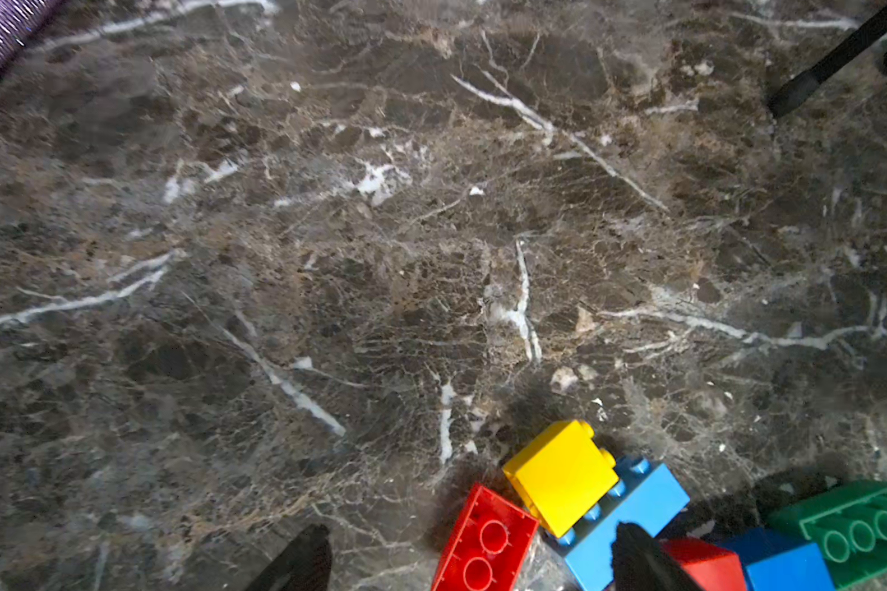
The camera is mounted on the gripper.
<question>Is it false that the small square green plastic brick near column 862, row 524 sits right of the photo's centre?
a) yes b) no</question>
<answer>b</answer>
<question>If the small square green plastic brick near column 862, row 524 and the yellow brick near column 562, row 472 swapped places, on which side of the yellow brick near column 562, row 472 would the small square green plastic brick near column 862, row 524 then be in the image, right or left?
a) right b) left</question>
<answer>b</answer>
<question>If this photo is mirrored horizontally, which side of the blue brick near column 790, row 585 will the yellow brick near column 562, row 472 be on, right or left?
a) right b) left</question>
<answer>a</answer>
